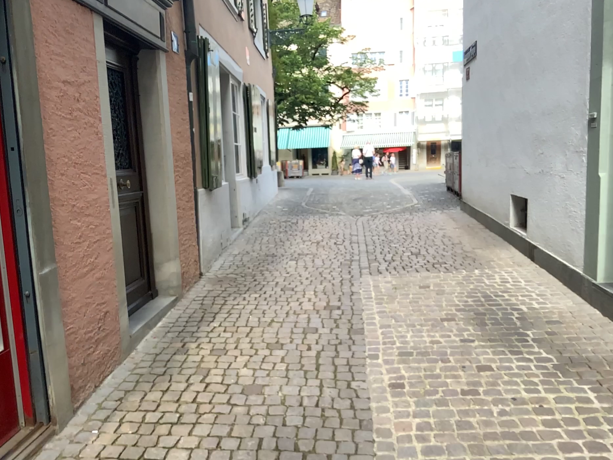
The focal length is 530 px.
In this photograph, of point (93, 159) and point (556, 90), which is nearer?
point (93, 159)

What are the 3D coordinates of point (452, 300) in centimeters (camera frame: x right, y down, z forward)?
(117, 56, 424)

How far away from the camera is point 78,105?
2843 mm

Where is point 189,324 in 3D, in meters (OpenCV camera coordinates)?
(-0.87, 0.70, 3.91)

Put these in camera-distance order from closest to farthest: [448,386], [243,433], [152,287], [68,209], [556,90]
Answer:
[243,433], [68,209], [448,386], [152,287], [556,90]

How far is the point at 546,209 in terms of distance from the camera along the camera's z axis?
4882mm

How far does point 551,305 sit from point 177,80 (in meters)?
3.54

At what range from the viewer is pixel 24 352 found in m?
2.49

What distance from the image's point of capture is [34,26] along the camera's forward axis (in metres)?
2.43

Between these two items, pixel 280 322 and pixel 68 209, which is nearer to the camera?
pixel 68 209

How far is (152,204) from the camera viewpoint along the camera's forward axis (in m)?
4.26

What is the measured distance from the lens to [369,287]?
472 cm

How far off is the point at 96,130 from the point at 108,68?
44cm

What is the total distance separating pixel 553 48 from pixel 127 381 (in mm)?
4345

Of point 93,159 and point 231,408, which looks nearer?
point 231,408

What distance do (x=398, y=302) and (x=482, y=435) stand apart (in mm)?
1902

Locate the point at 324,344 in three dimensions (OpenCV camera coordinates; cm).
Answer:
(12, 76, 352)

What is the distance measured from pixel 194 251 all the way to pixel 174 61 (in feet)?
5.59

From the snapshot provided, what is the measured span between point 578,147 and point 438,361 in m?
2.18

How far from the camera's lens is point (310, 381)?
3.01 m

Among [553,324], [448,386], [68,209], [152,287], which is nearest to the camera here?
[68,209]

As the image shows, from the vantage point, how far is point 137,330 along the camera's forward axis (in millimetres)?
3677

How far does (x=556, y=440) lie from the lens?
233cm
